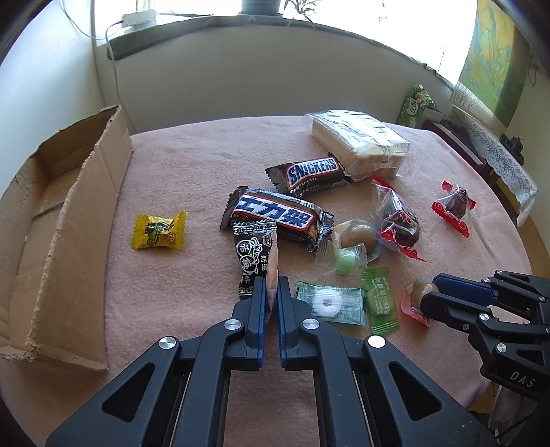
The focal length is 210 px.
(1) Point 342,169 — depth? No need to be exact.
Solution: Point 342,169 sits about 19 centimeters away.
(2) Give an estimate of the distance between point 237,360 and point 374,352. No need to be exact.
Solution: The distance is about 5 centimeters.
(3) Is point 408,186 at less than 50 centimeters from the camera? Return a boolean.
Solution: true
